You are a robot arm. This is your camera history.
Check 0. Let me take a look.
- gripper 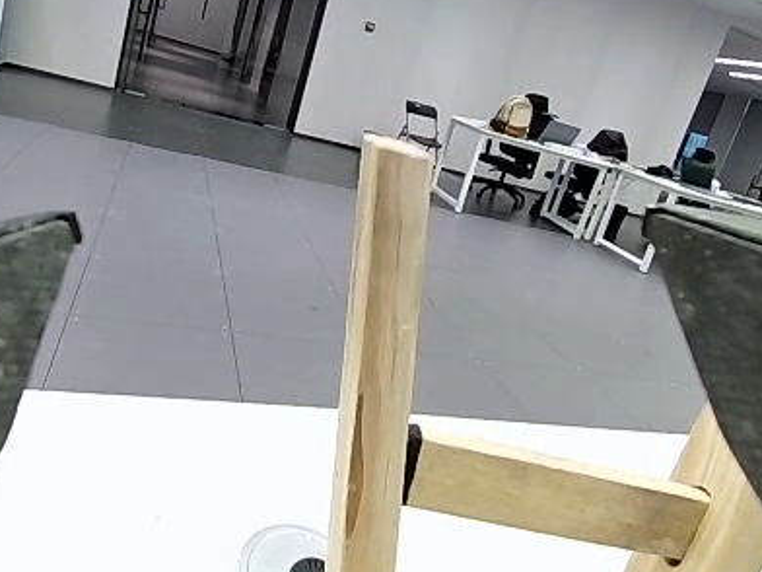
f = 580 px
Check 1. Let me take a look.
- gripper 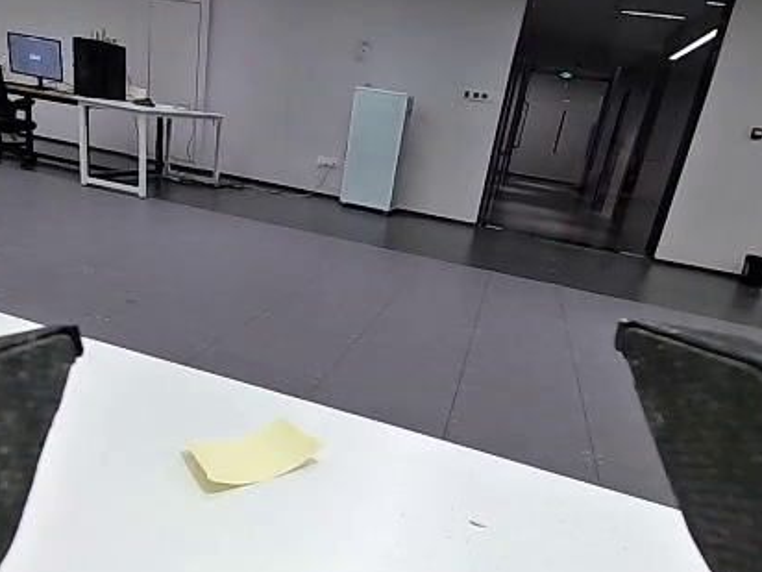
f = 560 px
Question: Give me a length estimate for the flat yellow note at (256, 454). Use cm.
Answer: 10.2 centimeters

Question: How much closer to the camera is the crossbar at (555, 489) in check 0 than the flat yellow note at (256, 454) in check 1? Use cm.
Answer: 23.5 centimeters

